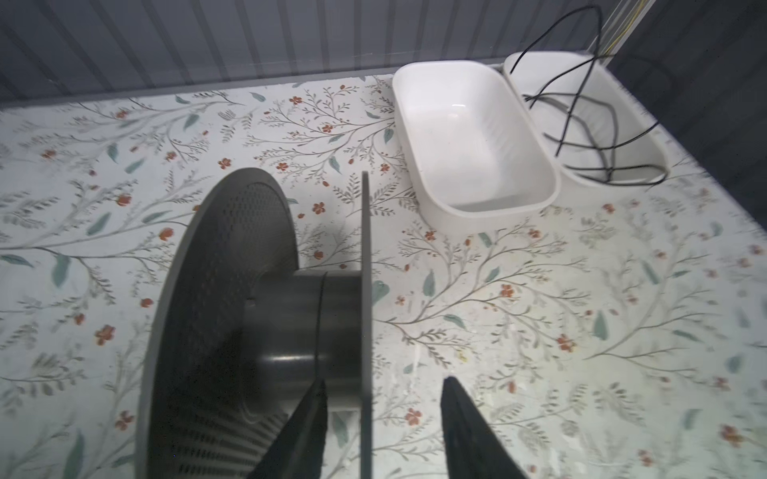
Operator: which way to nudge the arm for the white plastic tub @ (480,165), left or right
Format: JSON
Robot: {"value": "right"}
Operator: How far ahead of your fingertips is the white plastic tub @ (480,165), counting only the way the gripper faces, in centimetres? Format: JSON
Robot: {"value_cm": 33.1}
